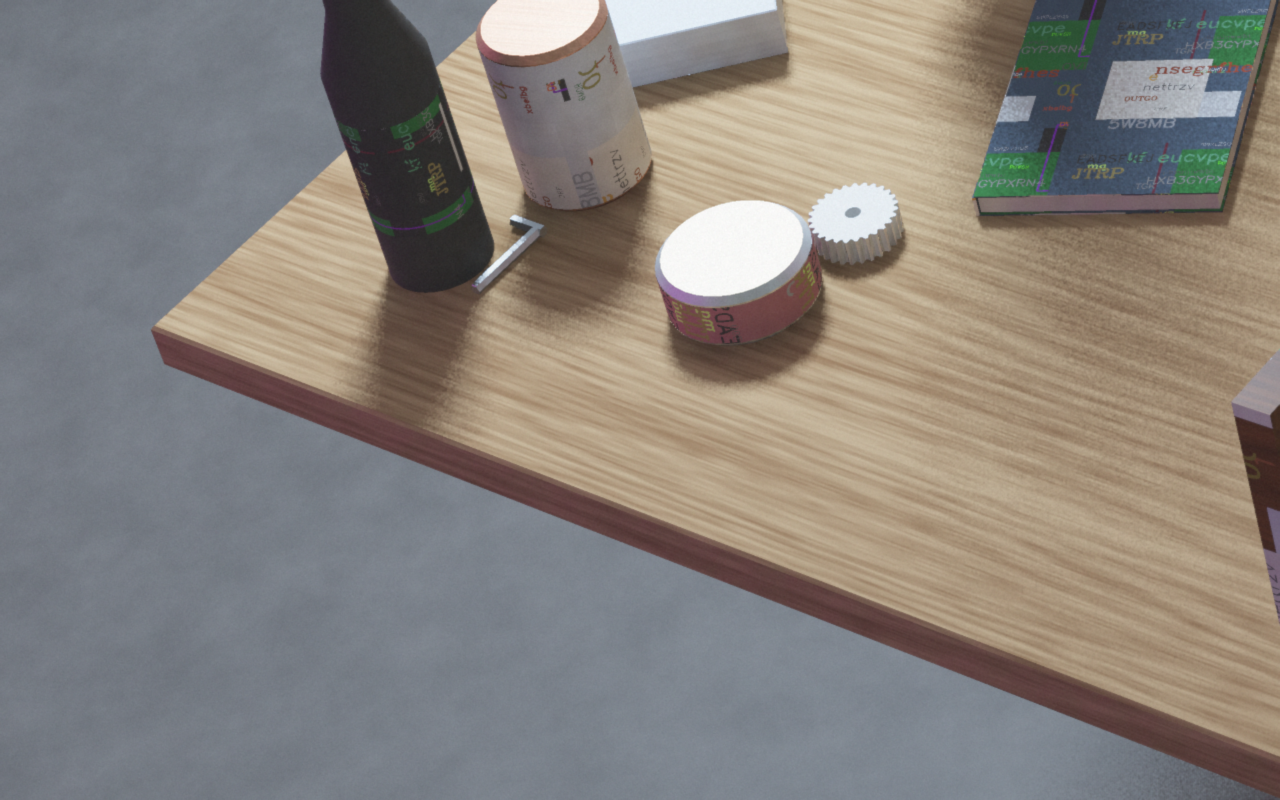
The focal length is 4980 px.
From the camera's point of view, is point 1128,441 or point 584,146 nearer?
point 1128,441

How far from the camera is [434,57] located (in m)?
4.111

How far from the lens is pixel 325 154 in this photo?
13.272 ft

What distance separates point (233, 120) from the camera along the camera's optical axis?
411.2 centimetres

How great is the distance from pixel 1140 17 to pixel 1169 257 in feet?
0.633

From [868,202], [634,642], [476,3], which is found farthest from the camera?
[476,3]

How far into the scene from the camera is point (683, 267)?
2.627 metres

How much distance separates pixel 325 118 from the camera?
408.3 centimetres

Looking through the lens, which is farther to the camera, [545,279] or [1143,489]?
[545,279]

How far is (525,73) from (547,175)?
0.072 m

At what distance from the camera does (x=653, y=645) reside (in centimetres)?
351.1

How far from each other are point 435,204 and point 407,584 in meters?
0.971

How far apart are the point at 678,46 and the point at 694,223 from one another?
180mm

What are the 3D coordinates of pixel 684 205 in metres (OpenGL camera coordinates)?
(0.024, 0.106, -2.725)

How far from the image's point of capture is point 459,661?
354.7cm

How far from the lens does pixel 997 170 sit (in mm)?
2660

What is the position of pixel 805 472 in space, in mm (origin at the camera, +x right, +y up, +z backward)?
(84, -37, -2535)
